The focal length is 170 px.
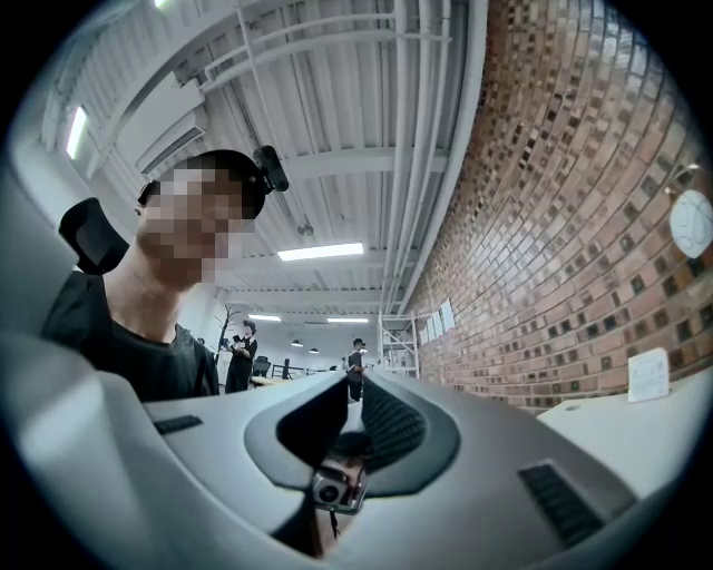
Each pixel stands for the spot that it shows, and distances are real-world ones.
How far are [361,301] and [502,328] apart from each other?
10.700 feet

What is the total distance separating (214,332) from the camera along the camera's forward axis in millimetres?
3928

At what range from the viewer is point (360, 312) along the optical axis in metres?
4.201

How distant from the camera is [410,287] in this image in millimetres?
3039

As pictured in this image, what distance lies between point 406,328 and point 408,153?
9.112 feet

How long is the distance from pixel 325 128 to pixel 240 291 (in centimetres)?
462.1

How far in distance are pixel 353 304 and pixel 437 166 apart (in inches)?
126.12

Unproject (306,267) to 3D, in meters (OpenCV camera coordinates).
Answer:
(-0.893, -0.309, 2.983)

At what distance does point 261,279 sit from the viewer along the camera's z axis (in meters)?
3.737

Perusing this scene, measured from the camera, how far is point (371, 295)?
13.018 feet

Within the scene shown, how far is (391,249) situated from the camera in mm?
2286

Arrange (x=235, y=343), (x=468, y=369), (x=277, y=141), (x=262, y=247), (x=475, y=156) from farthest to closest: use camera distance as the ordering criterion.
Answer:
(x=262, y=247)
(x=235, y=343)
(x=277, y=141)
(x=468, y=369)
(x=475, y=156)

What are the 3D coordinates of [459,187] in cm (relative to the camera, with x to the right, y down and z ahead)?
(86.2, -81.1, 116.0)

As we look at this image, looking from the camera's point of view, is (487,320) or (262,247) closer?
(487,320)

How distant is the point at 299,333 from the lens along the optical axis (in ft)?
14.136

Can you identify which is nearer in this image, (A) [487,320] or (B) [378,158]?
(A) [487,320]

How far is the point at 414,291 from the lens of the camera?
2828mm
